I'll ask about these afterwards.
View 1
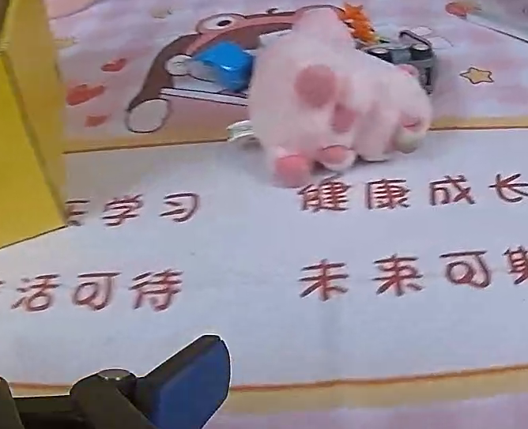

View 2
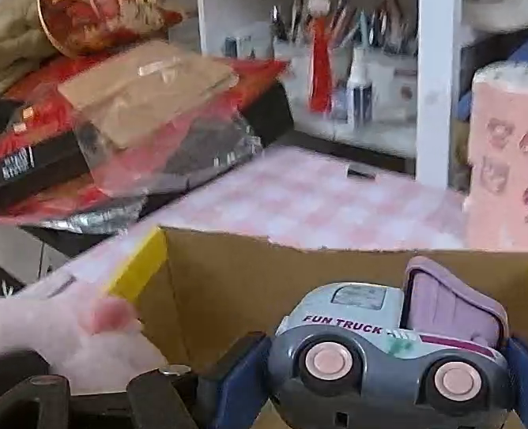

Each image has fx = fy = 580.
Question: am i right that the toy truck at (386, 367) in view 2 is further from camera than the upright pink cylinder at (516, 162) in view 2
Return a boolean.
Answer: False

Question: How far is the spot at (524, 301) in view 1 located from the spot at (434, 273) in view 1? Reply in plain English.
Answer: Estimated: 0.048 meters.

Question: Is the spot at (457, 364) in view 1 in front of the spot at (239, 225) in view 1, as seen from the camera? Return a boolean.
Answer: True

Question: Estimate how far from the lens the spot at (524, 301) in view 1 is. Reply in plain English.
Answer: It's roughly 0.266 meters from the lens.

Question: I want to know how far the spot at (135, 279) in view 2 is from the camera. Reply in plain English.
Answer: 0.336 meters from the camera.

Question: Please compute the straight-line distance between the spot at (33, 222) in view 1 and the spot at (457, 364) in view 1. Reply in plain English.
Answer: Looks like 0.250 meters.

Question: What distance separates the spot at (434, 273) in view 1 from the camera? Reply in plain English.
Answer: It's about 0.288 meters away.

